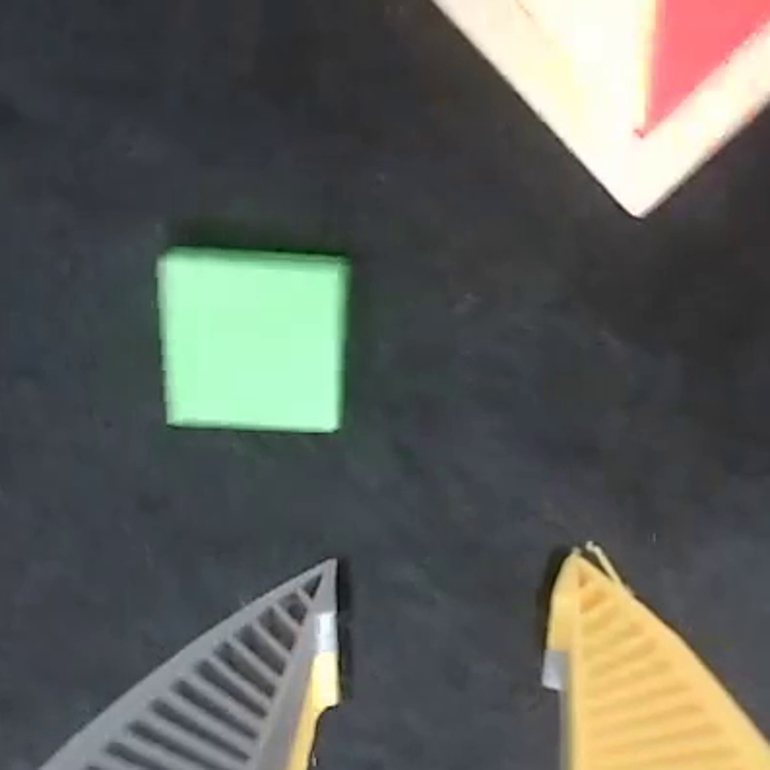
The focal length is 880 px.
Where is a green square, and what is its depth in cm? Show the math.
Position in the image: (255, 342)
Opposite edges: (160, 335), (344, 344)
Apparent size = √((344 − 160)² + (344 − 335)²) = 184 px
Physical size ≈ 3.7 cm
Distance from the camera = focal length × physical size ÷ apparent size = 880 × 3.7 ÷ 184 = 17.7 cm
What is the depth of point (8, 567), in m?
0.208
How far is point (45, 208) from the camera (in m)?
0.173
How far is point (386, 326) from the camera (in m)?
0.184
